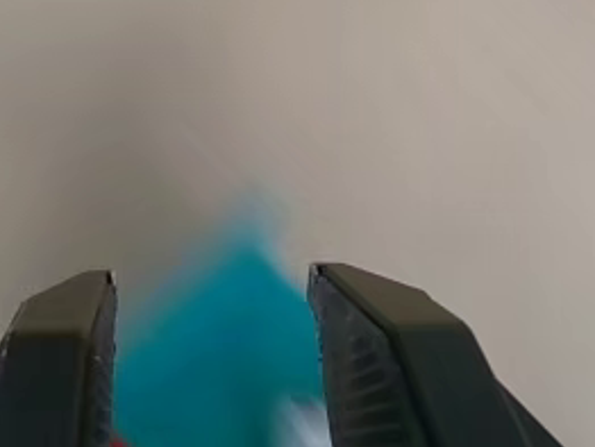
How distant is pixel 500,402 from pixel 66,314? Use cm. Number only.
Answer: 4
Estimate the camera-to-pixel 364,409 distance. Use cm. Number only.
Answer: 8
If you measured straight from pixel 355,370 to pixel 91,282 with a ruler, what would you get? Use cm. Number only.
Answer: 3
